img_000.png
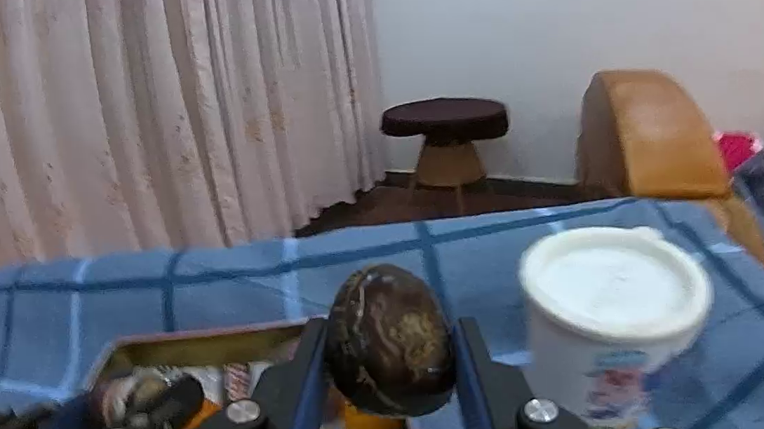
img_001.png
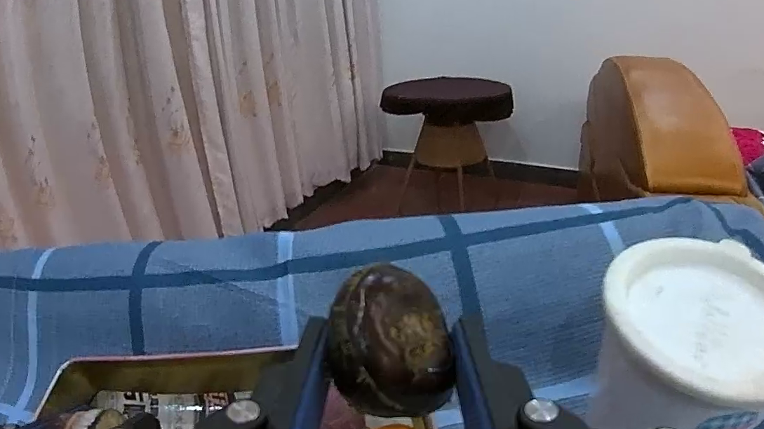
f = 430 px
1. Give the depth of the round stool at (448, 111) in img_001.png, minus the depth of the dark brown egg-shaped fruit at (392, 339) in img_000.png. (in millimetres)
1732
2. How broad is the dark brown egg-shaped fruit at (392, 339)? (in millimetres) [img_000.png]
32
